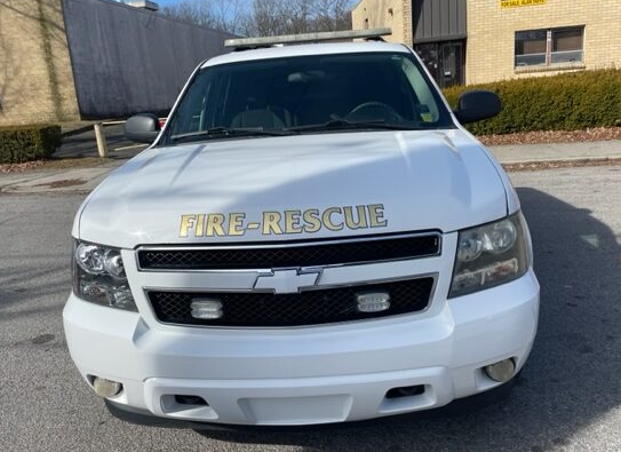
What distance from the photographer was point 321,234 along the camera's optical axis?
2.12 metres

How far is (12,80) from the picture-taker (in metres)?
25.5

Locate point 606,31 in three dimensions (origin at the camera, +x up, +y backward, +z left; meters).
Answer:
(5.96, -17.37, -9.08)

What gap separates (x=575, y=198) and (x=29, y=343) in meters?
6.34

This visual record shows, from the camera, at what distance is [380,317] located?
2.17 m

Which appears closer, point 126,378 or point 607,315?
point 126,378

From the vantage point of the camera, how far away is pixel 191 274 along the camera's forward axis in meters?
2.19

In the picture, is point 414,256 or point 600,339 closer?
point 414,256

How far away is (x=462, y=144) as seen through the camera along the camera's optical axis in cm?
286

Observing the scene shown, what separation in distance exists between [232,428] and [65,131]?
2201cm

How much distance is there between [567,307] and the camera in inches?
156

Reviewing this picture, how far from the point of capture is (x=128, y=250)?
228cm

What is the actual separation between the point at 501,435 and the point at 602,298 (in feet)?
6.44

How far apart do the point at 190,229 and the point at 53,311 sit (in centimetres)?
291

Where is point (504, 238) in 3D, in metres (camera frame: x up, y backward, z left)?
(-0.05, -2.32, -0.80)

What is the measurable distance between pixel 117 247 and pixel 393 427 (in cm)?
154

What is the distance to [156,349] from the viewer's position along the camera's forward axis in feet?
7.22

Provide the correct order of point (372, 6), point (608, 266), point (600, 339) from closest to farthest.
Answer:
point (600, 339) → point (608, 266) → point (372, 6)

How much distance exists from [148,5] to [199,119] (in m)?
33.7

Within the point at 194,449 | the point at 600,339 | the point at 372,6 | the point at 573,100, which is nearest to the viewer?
the point at 194,449

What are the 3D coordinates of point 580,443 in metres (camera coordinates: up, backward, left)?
(-0.98, -2.53, -1.21)

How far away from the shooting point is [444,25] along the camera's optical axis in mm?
18377

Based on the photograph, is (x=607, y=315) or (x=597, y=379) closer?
(x=597, y=379)
